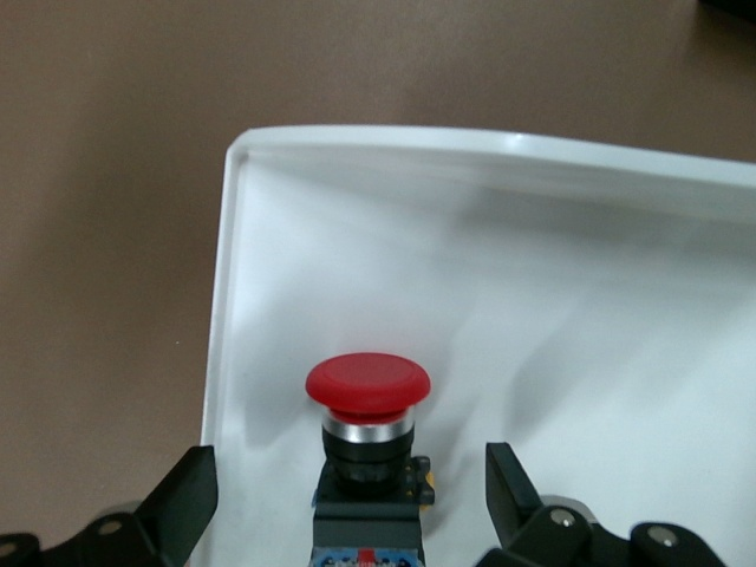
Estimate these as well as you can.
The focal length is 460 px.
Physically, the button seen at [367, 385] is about 1.6 inches in length.
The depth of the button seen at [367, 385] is 5.6 inches.
